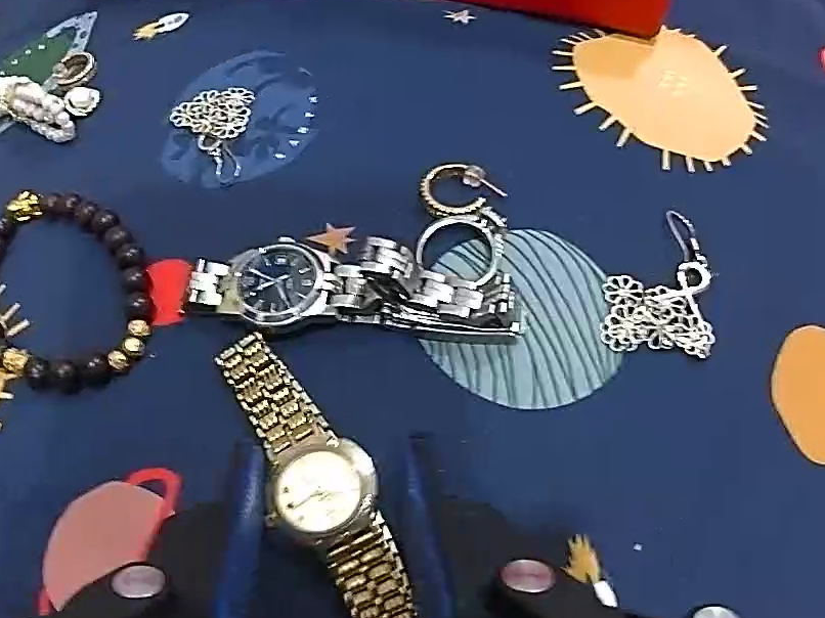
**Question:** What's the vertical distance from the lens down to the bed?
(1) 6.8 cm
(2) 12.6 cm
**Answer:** 2

